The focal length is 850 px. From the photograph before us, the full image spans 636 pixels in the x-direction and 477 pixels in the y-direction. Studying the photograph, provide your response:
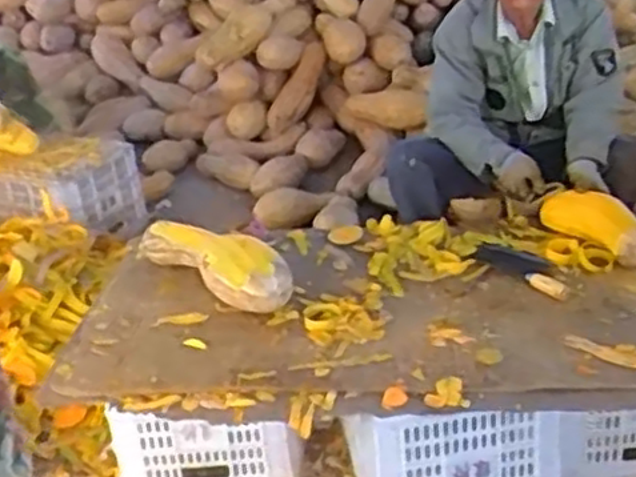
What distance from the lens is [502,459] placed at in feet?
4.608

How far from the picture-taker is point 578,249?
5.538 feet

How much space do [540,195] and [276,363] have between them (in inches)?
29.47

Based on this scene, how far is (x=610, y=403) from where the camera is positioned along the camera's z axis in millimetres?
1313

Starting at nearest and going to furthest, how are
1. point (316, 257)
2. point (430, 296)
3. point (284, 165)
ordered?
point (430, 296), point (316, 257), point (284, 165)

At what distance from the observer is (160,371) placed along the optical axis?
1.512m

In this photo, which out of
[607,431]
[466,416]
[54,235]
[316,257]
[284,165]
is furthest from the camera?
[284,165]

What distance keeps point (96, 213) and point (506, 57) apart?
127.3 centimetres

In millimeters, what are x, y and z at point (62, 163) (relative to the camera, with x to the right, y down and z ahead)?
(-762, -225, 2569)

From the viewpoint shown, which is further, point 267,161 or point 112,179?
point 267,161

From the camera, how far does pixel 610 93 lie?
1981 mm

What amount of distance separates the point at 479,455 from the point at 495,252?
1.611 feet

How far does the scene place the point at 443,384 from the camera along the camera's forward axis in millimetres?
1376

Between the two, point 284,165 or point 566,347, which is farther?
point 284,165

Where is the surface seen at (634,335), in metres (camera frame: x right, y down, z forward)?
(0.553, 0.170, 1.454)

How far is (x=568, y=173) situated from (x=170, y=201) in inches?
58.95

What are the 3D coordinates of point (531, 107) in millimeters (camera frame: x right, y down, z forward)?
(511, -315, 1993)

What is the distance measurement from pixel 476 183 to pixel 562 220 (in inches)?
11.50

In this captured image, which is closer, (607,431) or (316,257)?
(607,431)

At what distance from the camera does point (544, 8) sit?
191.5 cm

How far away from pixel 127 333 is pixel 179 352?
0.429ft

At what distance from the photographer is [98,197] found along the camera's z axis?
2520 mm

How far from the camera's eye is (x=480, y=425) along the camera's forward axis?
1.369 m
